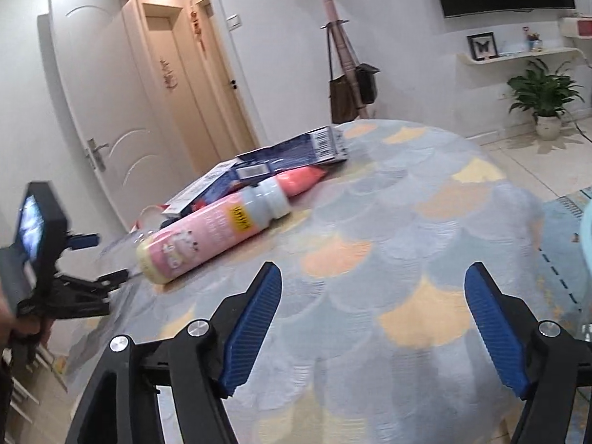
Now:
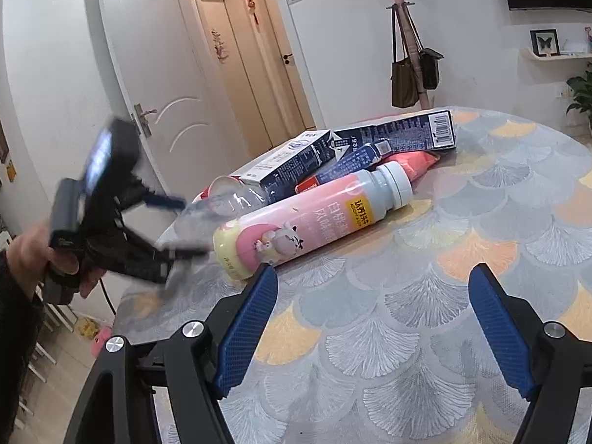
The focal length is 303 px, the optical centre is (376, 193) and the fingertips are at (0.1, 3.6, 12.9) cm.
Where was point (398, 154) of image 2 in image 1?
[285, 171]
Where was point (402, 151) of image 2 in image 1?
[291, 168]
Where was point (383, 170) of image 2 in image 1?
[261, 186]
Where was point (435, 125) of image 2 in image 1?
[317, 141]
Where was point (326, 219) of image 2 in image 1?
[214, 226]
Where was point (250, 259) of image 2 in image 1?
[160, 261]
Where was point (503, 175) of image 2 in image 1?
[379, 180]
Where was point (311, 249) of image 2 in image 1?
[211, 256]
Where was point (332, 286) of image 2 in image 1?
[221, 287]
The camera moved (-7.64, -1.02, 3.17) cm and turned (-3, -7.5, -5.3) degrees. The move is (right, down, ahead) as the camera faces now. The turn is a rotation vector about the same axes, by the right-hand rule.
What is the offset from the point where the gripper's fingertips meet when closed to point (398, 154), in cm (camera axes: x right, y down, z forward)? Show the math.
Same point in image 1: (285, 171)
Lens distortion: small
Corrected for the turn = (285, 171) rotated by (3, 7.5, 5.3) degrees = (329, 150)
Parallax in x = 329 - 398 = -69 px
Pixels from centre = 329 - 376 = -47 px
Depth = (focal length · move right - pixels from centre · move ahead) / parallax = (303 · (-7.64) - (-47) · 3.17) / (-69) = (-2314.92 - (-148.99)) / (-69) = -2165.93 / (-69) = 31.4 cm
Right of the camera = (x - centre x) · depth / focal length = (398 - 376) · 31.4 / 303 = 2.3 cm
Down from the camera = (y - centre y) · depth / focal length = (154 - 193) · 31.4 / 303 = -4.0 cm
From the fingertips = (right, down, depth) - fingertips = (2.3, -4.0, 31.4) - (0.1, 3.6, 12.9) = (2.2, -7.6, 18.5) cm
Between the fingers? no
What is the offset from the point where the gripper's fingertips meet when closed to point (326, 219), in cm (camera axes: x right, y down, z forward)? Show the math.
Same point in image 1: (214, 226)
Lens distortion: too large to triangulate
Depth ≈ 23.5 cm
Right of the camera = (x - centre x) · depth / focal length = (326 - 376) · 23.5 / 303 = -3.9 cm
Down from the camera = (y - centre y) · depth / focal length = (219 - 193) · 23.5 / 303 = 2.0 cm
From the fingertips = (right, down, depth) - fingertips = (-3.9, 2.0, 23.5) - (0.1, 3.6, 12.9) = (-4.0, -1.6, 10.6) cm
Between the fingers? no
